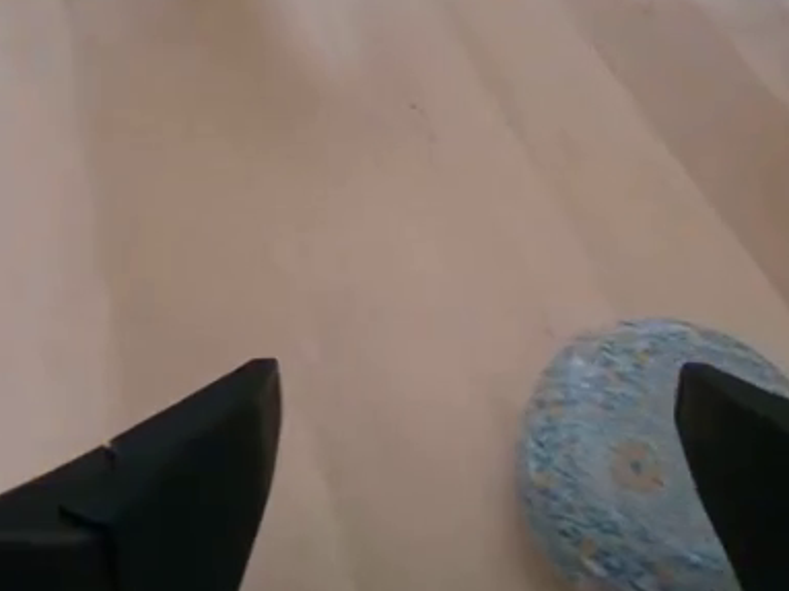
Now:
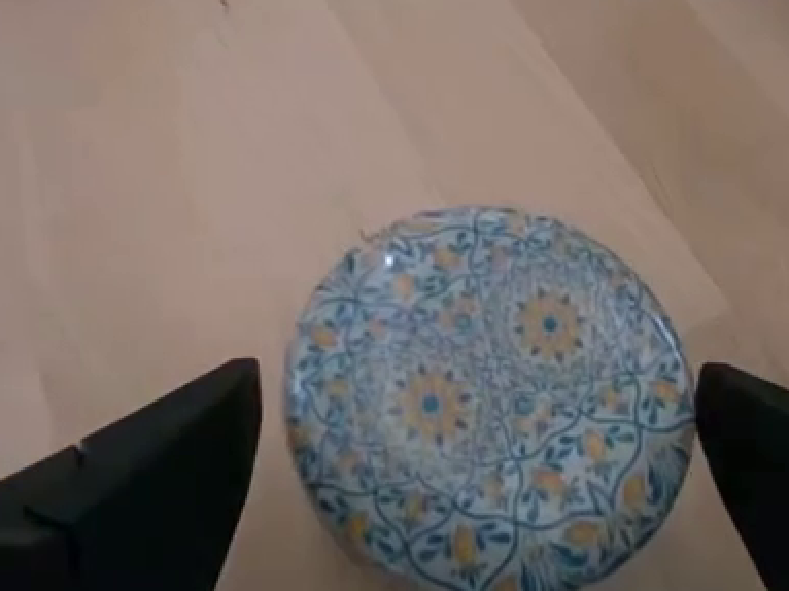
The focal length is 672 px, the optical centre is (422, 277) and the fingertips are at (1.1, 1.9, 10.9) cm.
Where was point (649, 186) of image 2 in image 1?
out of view
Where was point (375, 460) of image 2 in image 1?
[598, 503]
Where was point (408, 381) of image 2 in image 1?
[619, 448]
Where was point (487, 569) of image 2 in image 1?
[682, 588]
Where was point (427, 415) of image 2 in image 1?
[634, 474]
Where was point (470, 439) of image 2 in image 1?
[667, 494]
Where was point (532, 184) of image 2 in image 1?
[690, 299]
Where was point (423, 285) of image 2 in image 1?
[627, 378]
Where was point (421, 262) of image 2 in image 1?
[624, 361]
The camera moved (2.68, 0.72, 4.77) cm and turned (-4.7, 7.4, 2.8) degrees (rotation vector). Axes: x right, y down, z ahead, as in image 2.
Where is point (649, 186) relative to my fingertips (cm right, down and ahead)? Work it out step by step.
Same point in image 1: out of view, so can't triangulate
Estimated depth ≈ 16.6 cm
Right of the camera = (x - centre x) * depth / focal length = (649 - 422) * 16.6 / 672 = 5.6 cm
Down from the camera = (y - centre y) * depth / focal length = (186 - 277) * 16.6 / 672 = -2.2 cm
Offset = (right, down, depth) - fingertips = (5.6, -2.2, 16.6) - (1.1, 1.9, 10.9) = (4.5, -4.1, 5.7) cm
Between the fingers? no
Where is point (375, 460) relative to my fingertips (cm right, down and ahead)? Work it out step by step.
Same point in image 1: (598, 503)
Lens distortion: small
With the camera's turn undone = (598, 503) rotated by (4.7, -7.4, -2.8) degrees = (514, 432)
Shift in x = 514 - 375 = 139 px
Pixels from centre = 514 - 422 = 92 px
Depth = (focal length * move right - pixels from centre * move ahead) / shift = (672 * 2.68 - 92 * 4.77) / 139 = (1800.96 - 438.84) / 139 = 1362.12 / 139 = 9.8 cm
Right of the camera = (x - centre x) * depth / focal length = (375 - 422) * 9.8 / 672 = -0.7 cm
Down from the camera = (y - centre y) * depth / focal length = (460 - 277) * 9.8 / 672 = 2.7 cm
Offset = (right, down, depth) - fingertips = (-0.7, 2.7, 9.8) - (1.1, 1.9, 10.9) = (-1.8, 0.8, -1.1) cm
Between the fingers? yes
